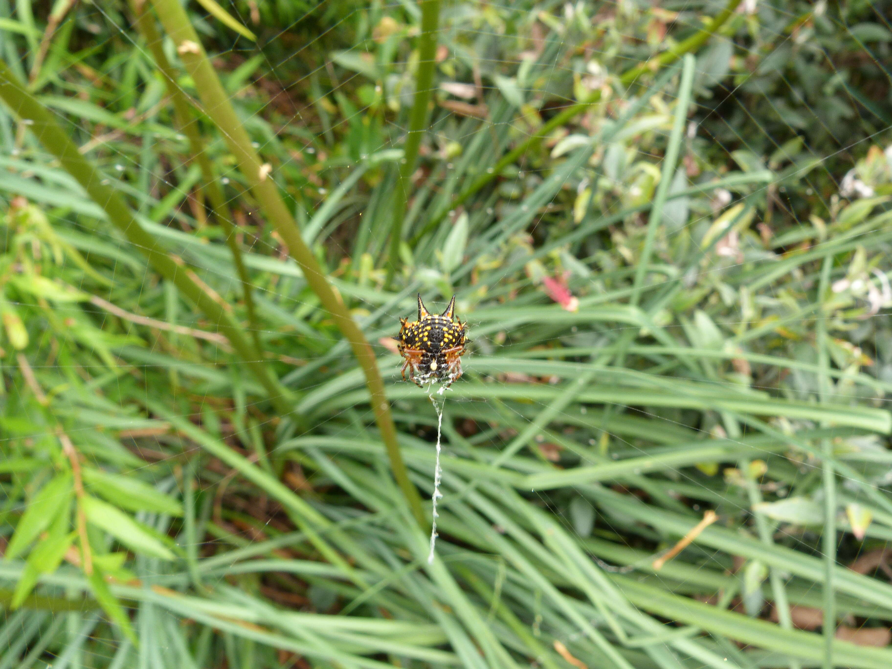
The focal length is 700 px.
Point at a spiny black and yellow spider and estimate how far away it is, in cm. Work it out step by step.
Location: (432, 345)
Opposite edges: (427, 382), (452, 295)
Size in the image = √((452 - 427)² + (382 - 295)²) = 91 px
Actual size ≈ 1.1 cm
Depth = focal length × actual size / size in the image = 700 × 1.1 / 91 = 8.5 cm
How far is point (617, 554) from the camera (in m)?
0.089
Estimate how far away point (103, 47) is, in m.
0.116
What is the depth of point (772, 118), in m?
0.105
